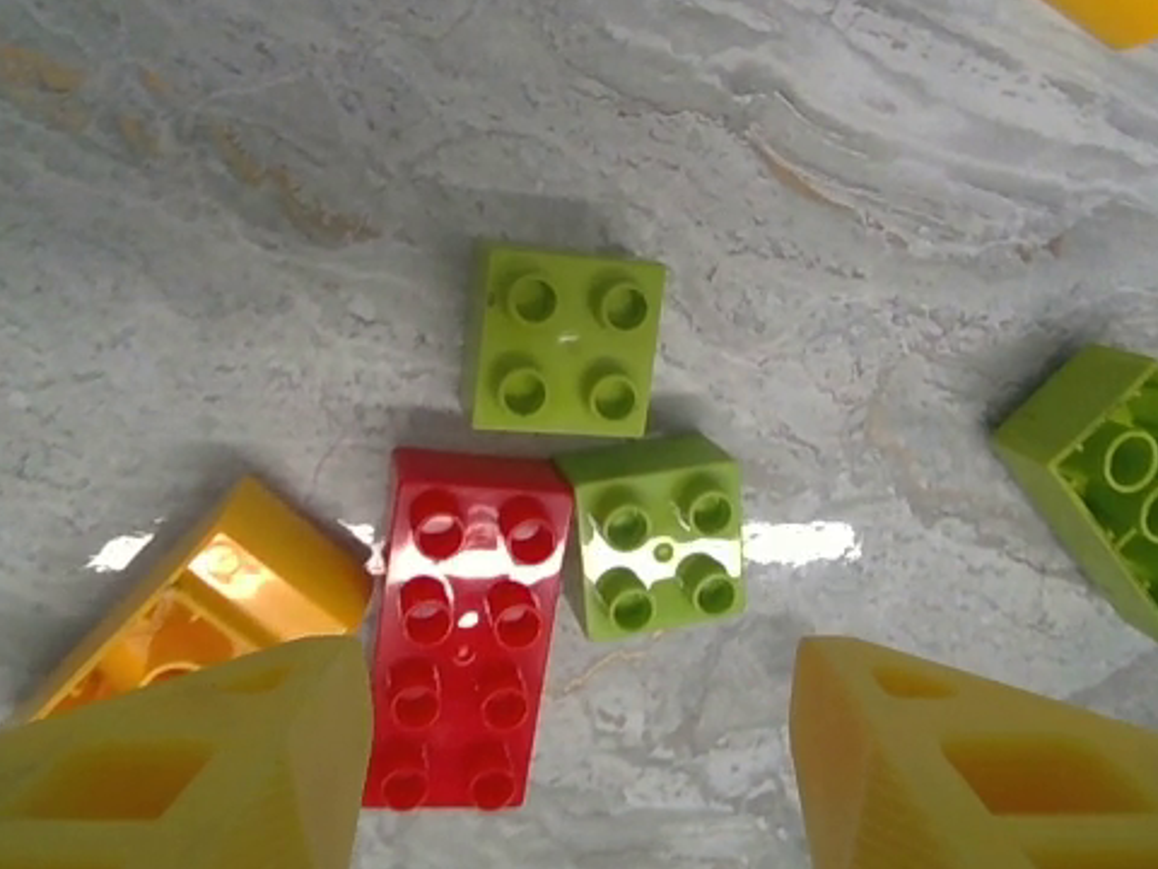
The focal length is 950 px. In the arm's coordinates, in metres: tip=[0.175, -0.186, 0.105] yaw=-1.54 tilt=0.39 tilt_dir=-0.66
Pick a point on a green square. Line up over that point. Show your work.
Green square: pixel (570, 341)
Going straight down, the gripper lands at: (470, 474)
Offset right in the image ≈ 0.018 m
Offset up in the image ≈ 0.023 m
Image right, in the arm's axes = (cos(yaw), sin(yaw)) = (cos(-1.54), sin(-1.54)) = (0.031, -1.000)
Image up, in the arm's axes = (-sin(yaw), cos(yaw)) = (1.000, 0.031)
Move = offset right × image right + offset up × image up = 0.018 × (0.031, -1.000) + 0.023 × (1.000, 0.031) = (0.024, -0.017) m
New position = tip + move = (0.175, -0.186) + (0.024, -0.017) = (0.199, -0.203) m
Distance to move = √(0.024² + (-0.017)²) = 0.029 m
Lined up already (within 0.02 m)? 0.029 ≥ 0.02, so no
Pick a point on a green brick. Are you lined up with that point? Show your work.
Green brick: pixel (645, 532)
Going straight down, the gripper lands at: (470, 474)
Offset right in the image ≈ 0.031 m
Offset up in the image ≈ -0.011 m
Image right, in the arm's axes = (cos(yaw), sin(yaw)) = (cos(-1.54), sin(-1.54)) = (0.031, -1.000)
Image up, in the arm's axes = (-sin(yaw), cos(yaw)) = (1.000, 0.031)
Move = offset right × image right + offset up × image up = 0.031 × (0.031, -1.000) + (-0.011) × (1.000, 0.031) = (-0.010, -0.031) m
New position = tip + move = (0.175, -0.186) + (-0.010, -0.031) = (0.165, -0.217) m
Distance to move = √((-0.010)² + (-0.031)²) = 0.033 m
Lined up (within 0.02 m)? 0.033 ≥ 0.02, so no
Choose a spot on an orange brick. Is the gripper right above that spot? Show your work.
Orange brick: pixel (191, 611)
Going straight down, the gripper lands at: (470, 474)
Offset right in the image ≈ -0.047 m
Offset up in the image ≈ -0.019 m
Image right, in the arm's axes = (cos(yaw), sin(yaw)) = (cos(-1.54), sin(-1.54)) = (0.031, -1.000)
Image up, in the arm's axes = (-sin(yaw), cos(yaw)) = (1.000, 0.031)
Move = offset right × image right + offset up × image up = -0.047 × (0.031, -1.000) + (-0.019) × (1.000, 0.031) = (-0.020, 0.046) m
New position = tip + move = (0.175, -0.186) + (-0.020, 0.046) = (0.155, -0.140) m
Distance to move = √((-0.020)² + 0.046²) = 0.050 m
Lined up (within 0.02 m)? 0.050 ≥ 0.02, so no
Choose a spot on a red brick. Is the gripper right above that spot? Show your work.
Red brick: pixel (469, 628)
Going straight down, the gripper lands at: (470, 474)
Offset right in the image ≈ -0.001 m
Offset up in the image ≈ -0.028 m
Image right, in the arm's axes = (cos(yaw), sin(yaw)) = (cos(-1.54), sin(-1.54)) = (0.031, -1.000)
Image up, in the arm's axes = (-sin(yaw), cos(yaw)) = (1.000, 0.031)
Move = offset right × image right + offset up × image up = -0.001 × (0.031, -1.000) + (-0.028) × (1.000, 0.031) = (-0.028, 0.000) m
New position = tip + move = (0.175, -0.186) + (-0.028, 0.000) = (0.147, -0.186) m
Distance to move = √((-0.028)² + 0.000²) = 0.028 m
Lined up (within 0.02 m)? 0.028 ≥ 0.02, so no
